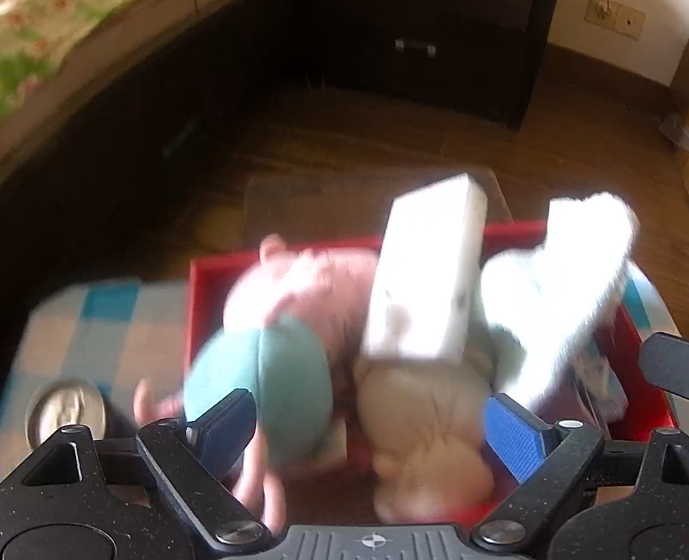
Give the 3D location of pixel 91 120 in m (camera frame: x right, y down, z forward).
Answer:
(-0.321, -0.201, 0.474)

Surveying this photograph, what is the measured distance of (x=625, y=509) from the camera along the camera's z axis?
5.6 cm

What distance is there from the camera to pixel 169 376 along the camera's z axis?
0.31 metres

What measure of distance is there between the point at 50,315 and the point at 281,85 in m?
0.88

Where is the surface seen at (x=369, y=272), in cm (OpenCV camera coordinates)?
(1.5, -0.4, 26.6)

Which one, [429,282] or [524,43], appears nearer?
[429,282]

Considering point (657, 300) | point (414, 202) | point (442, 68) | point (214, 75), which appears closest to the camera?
point (414, 202)

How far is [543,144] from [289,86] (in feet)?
2.05

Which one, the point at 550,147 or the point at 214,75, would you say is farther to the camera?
the point at 550,147

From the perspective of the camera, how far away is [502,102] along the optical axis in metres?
0.89

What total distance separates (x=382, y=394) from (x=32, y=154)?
0.46 metres

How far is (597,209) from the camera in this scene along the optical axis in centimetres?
20.1

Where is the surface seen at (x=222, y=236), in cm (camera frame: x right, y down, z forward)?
(-21.0, -7.5, 74.7)

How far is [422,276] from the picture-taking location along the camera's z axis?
0.745 feet

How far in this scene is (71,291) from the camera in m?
0.35

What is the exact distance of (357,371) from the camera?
248 millimetres

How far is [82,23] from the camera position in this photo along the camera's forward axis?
387 millimetres

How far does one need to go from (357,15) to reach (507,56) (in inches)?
12.93

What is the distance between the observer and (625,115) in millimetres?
1027

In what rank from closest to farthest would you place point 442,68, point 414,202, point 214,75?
point 414,202 < point 214,75 < point 442,68

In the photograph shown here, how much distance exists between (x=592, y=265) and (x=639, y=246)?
704 mm

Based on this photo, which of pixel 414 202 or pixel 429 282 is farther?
pixel 414 202

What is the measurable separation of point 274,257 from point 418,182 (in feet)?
0.77
